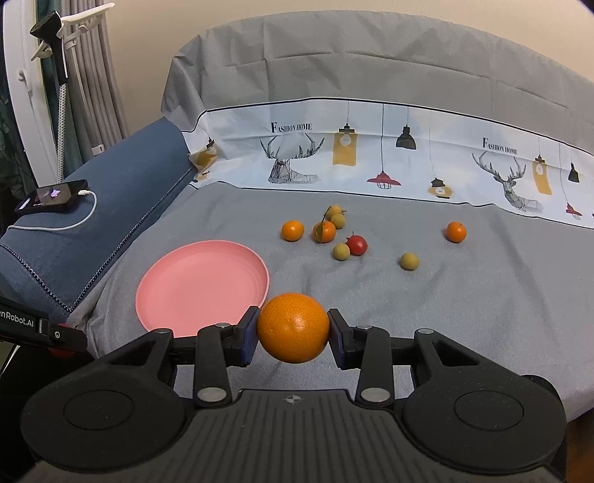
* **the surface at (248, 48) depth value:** 598 millimetres.
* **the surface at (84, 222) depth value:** 349 millimetres.
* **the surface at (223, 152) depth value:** 735 millimetres.
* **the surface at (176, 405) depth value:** 51 millimetres.
